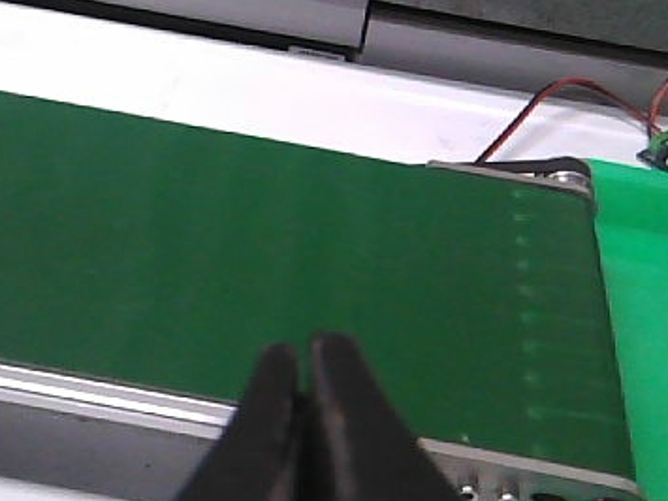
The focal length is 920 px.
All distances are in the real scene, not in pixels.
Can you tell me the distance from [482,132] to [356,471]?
1.622 ft

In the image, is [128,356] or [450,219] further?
[450,219]

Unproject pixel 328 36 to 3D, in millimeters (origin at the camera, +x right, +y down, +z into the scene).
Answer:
(-3, -139, 596)

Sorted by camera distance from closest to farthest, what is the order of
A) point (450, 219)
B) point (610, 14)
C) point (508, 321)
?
point (508, 321)
point (450, 219)
point (610, 14)

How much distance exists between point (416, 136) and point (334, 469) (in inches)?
18.66

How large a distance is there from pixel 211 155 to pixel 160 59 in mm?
188

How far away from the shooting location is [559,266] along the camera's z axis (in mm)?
388

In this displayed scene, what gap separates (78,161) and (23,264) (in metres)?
0.062

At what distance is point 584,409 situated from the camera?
33.8 centimetres

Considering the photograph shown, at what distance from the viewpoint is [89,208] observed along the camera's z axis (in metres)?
0.375

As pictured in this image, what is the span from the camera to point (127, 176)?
39.2 cm

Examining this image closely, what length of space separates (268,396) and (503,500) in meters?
0.245

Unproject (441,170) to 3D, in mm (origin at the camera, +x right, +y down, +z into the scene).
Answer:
(49, -36, 422)

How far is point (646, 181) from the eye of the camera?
49.8cm

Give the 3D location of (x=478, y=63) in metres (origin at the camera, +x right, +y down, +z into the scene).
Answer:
(0.094, -0.121, 0.595)

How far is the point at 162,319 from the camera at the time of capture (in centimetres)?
34.1

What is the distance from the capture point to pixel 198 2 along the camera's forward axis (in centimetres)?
58.7

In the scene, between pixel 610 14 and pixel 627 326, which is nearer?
pixel 627 326

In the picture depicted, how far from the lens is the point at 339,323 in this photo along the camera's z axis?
35.2cm

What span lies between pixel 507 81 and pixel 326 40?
4.76 inches

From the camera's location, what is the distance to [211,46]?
1.931 feet

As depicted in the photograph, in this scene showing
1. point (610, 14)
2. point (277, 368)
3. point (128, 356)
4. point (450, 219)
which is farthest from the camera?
point (610, 14)

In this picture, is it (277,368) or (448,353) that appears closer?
(277,368)
